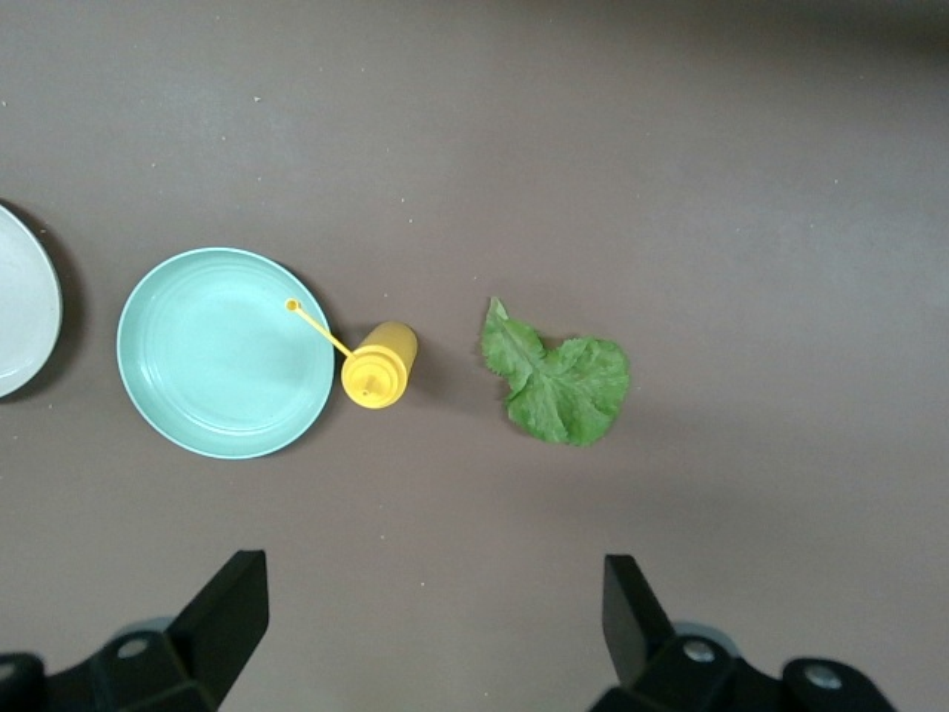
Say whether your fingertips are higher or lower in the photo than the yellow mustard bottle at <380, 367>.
Lower
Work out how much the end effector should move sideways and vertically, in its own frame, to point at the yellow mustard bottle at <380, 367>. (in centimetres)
Left: 5.6 cm, then up: 2.6 cm
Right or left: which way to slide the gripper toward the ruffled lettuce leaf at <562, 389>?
Right
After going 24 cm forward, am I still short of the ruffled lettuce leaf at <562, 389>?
Yes
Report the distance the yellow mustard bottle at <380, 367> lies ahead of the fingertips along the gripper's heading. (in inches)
Approx. 9.6 in
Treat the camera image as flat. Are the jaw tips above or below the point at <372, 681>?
Above
